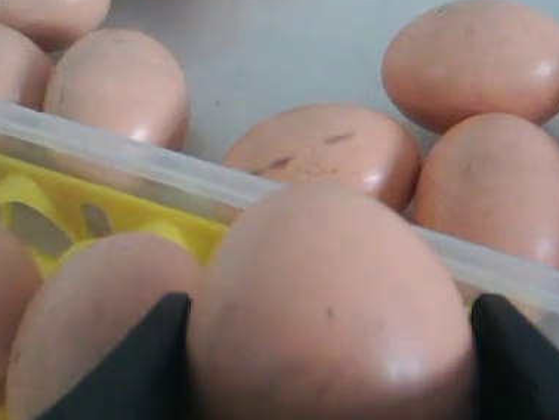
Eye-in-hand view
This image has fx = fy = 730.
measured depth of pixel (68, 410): 86 mm
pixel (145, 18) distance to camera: 297 mm
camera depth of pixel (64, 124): 188 mm
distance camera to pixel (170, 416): 101 mm
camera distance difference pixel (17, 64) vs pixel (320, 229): 134 mm
